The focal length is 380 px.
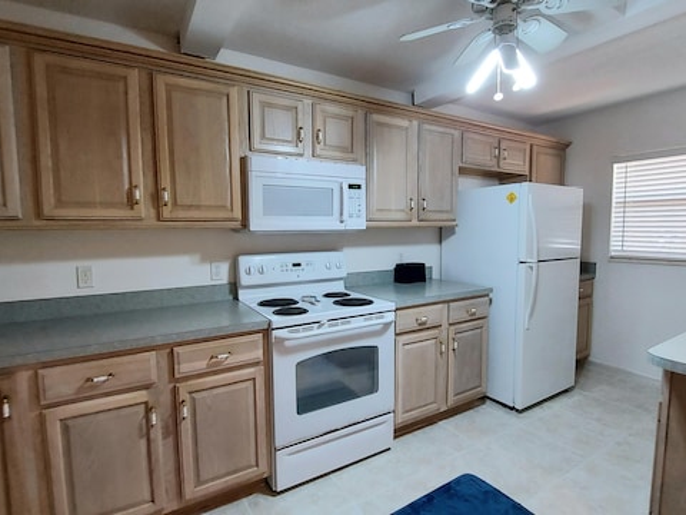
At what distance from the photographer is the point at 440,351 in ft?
8.37

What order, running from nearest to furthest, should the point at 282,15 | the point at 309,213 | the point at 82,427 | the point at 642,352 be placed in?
the point at 82,427 < the point at 282,15 < the point at 309,213 < the point at 642,352

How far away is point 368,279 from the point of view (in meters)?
2.93

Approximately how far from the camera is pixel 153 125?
1.83 meters

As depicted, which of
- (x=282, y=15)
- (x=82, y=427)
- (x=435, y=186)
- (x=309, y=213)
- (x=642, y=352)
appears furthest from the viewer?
(x=642, y=352)

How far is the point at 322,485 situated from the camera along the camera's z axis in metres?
2.03

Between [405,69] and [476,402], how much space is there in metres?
2.50

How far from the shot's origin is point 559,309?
9.53ft

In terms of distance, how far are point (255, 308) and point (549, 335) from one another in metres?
2.21

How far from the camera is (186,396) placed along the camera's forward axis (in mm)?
1697

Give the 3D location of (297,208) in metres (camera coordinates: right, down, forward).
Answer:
(-0.27, -0.29, 2.24)

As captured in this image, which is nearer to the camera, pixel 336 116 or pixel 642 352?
pixel 336 116

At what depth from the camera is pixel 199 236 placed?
7.35 feet

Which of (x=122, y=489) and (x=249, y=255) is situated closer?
(x=122, y=489)

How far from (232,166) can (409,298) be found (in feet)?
4.37

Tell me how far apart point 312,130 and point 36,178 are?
4.50 ft

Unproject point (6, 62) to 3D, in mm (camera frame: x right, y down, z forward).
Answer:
(-1362, -790, 1532)

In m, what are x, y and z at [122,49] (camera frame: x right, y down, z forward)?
(-1.01, -0.95, 1.73)

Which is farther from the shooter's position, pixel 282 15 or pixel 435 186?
pixel 435 186

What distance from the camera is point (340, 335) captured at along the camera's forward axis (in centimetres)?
205

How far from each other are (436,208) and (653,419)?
214 cm

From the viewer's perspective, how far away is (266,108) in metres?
2.12

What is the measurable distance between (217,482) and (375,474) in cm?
85
